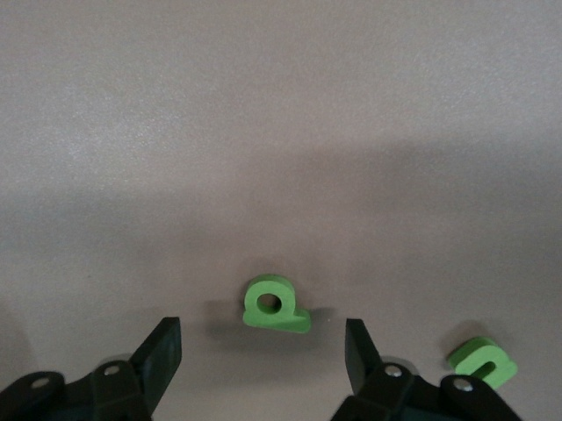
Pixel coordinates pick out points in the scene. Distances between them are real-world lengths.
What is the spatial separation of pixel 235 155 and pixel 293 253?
0.172 ft

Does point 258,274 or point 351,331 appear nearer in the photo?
point 351,331

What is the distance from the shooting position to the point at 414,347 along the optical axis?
16.9 cm

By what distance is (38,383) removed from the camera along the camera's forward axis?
9.9 centimetres

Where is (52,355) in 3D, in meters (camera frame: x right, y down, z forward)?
(-0.120, 0.073, 0.174)

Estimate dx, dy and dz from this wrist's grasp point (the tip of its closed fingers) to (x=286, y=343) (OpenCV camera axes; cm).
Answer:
(1.2, 0.3, 0.6)

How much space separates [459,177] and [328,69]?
7.6cm

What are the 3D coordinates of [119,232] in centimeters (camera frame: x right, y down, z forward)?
(-7.8, 0.9, 16.1)

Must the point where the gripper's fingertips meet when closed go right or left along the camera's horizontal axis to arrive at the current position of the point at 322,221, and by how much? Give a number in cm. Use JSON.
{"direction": "right", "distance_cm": 2.8}

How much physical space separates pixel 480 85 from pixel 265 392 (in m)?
0.178

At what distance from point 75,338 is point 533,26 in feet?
0.837

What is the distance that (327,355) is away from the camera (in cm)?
17.1

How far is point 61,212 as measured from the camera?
0.525ft

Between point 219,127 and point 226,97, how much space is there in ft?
0.044

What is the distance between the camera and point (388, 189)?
0.508ft

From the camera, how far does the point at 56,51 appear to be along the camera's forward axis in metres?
0.147

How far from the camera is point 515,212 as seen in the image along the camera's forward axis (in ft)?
0.510

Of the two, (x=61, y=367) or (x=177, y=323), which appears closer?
(x=177, y=323)

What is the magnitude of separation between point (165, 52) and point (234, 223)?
80 mm

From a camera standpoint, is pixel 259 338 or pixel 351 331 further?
pixel 259 338

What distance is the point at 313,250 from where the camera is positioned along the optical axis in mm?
161

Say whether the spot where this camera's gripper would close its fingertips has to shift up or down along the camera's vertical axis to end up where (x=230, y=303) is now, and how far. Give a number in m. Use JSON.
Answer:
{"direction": "up", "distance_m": 0.019}

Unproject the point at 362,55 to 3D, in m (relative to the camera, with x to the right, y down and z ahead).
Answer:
(0.033, -0.068, 0.144)

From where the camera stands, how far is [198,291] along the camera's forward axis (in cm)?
16.6

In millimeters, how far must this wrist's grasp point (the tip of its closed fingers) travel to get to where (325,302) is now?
36
